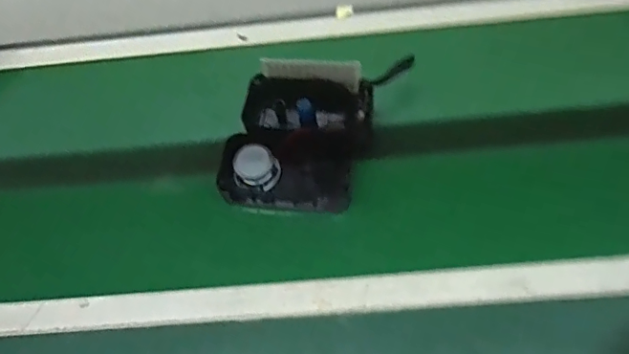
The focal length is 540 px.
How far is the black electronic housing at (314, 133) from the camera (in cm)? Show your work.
Edge pixels: (222, 196), (413, 56)
Physical size ≈ 33.5 cm
Size in pixels = √((413 − 222)² + (196 − 56)²) = 237 px
Distance = focal length × physical size ÷ size in pixels = 540 × 33.5 ÷ 237 = 76.3 cm
